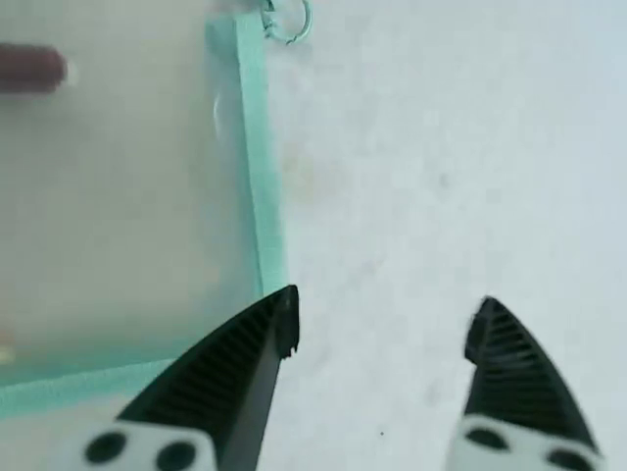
1. how far away is the spot at pixel <106, 226> from the camera in this shot
(A) 15.9 cm (B) 3.7 cm (C) 7.6 cm (D) 1.8 cm
(A) 15.9 cm
2. Give me the range from the camera to the spot at pixel <414, 182>.
(A) 54.0 cm (B) 88.1 cm (C) 33.1 cm (D) 20.3 cm
(D) 20.3 cm
3. I want to know how far the spot at pixel <131, 184> is from the camera.
(A) 8.5 cm (B) 30.7 cm (C) 16.2 cm (D) 4.5 cm
(C) 16.2 cm
